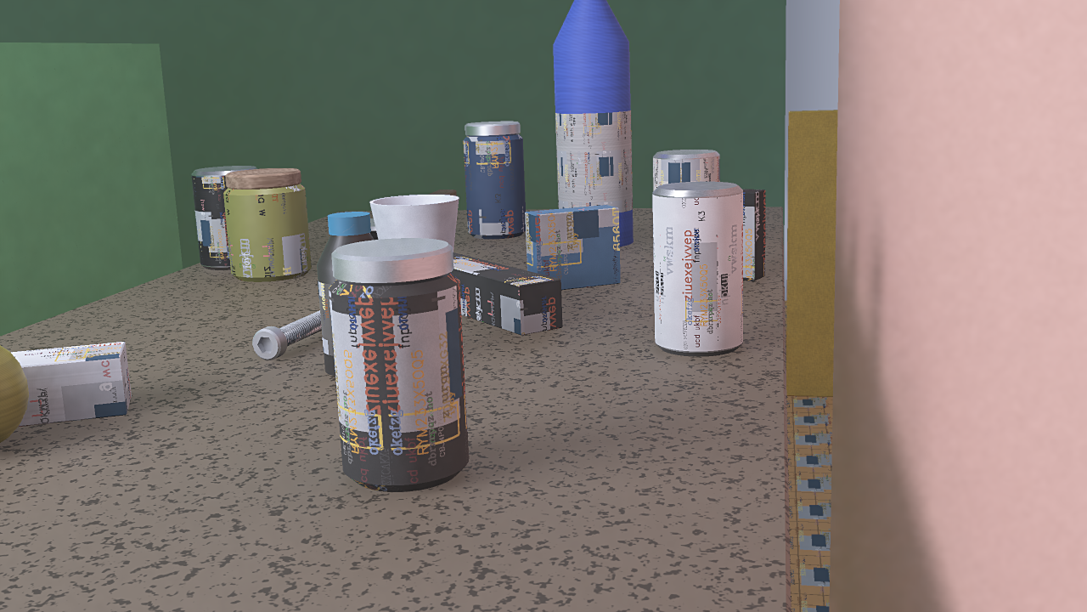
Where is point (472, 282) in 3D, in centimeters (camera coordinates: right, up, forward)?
(-6.1, 2.0, 97.8)

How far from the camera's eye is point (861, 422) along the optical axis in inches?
43.49

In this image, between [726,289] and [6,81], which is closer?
[726,289]

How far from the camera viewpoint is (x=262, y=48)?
3.65m

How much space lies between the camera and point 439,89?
4183mm

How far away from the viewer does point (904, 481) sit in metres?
0.73

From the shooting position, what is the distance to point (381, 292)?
1.867 ft

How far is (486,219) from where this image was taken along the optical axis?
1416mm

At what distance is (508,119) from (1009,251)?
411.5 cm

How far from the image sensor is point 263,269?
1.19m

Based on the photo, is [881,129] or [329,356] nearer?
[329,356]

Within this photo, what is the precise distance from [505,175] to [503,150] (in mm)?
30

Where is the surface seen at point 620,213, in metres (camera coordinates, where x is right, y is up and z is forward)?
(0.089, 0.107, 1.326)

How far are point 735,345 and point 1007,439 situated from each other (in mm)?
440

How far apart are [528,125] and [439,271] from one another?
4.01 metres

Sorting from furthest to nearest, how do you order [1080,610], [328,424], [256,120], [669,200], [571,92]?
[256,120] → [571,92] → [669,200] → [328,424] → [1080,610]

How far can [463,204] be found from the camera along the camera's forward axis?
14.220 feet
